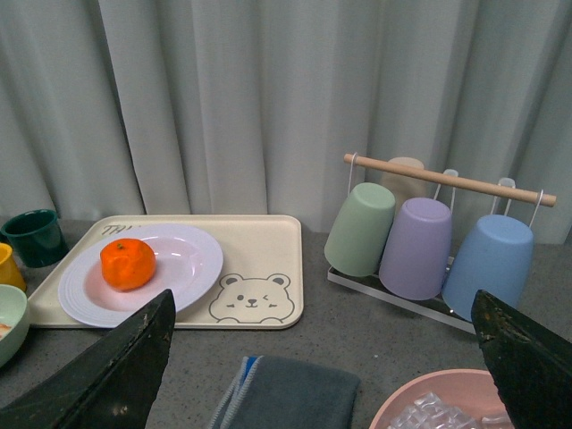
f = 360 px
Input: The spot at <341, 80> — depth?
Output: 525 mm
Input: How far does the spot at <399, 160> sit from the spot at <218, 102>?
Output: 289 mm
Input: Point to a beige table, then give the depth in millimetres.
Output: Not in this picture
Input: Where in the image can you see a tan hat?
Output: Not in view
Input: If I'm looking through this camera, how far away is the cup rack near <411, 170>?
Output: 477 mm
